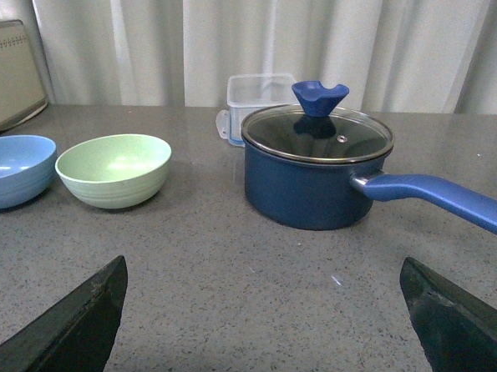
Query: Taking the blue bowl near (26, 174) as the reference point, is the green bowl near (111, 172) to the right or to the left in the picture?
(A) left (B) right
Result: B
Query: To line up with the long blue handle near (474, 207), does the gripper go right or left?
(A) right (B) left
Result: A
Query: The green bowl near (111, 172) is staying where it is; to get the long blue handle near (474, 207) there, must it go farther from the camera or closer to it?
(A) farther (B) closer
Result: A
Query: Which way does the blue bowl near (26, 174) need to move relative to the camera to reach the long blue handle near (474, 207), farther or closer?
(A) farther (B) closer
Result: B
